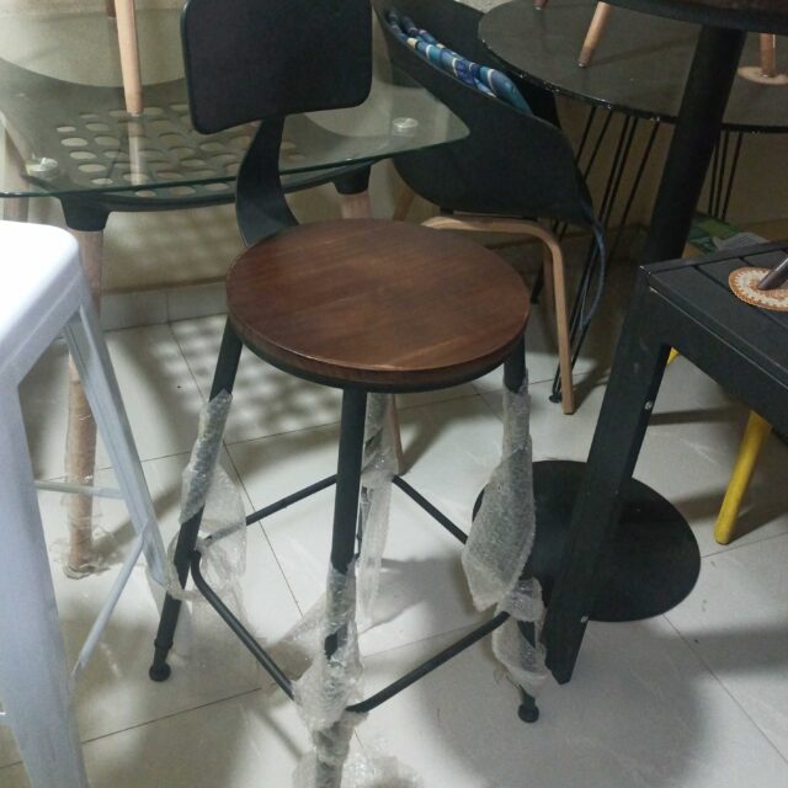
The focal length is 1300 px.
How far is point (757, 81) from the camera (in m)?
2.138
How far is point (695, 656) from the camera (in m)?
2.097
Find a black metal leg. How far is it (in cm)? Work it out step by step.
Location: (605, 484)
Opposite edges: (557, 676), (642, 273)
Size in the image = √((642 − 557)² + (676 − 273)²) = 412 px
Actual size ≈ 56.4 cm
Depth = focal length × actual size ÷ size in the image = 1300 × 56.4 ÷ 412 = 178.0 cm
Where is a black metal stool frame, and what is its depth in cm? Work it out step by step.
Location: (337, 543)
Opposite edges: (164, 680), (522, 340)
Size in the image = √((522 − 164)² + (680 − 340)²) = 494 px
Actual size ≈ 63.7 cm
Depth = focal length × actual size ÷ size in the image = 1300 × 63.7 ÷ 494 = 167.6 cm
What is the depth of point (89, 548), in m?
2.149
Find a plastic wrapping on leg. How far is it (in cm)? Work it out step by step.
Location: (509, 549)
Opposite edges: (506, 389), (514, 680)
Size in the image = √((514 − 506)² + (680 − 389)²) = 291 px
Actual size ≈ 39.7 cm
Depth = focal length × actual size ÷ size in the image = 1300 × 39.7 ÷ 291 = 177.4 cm
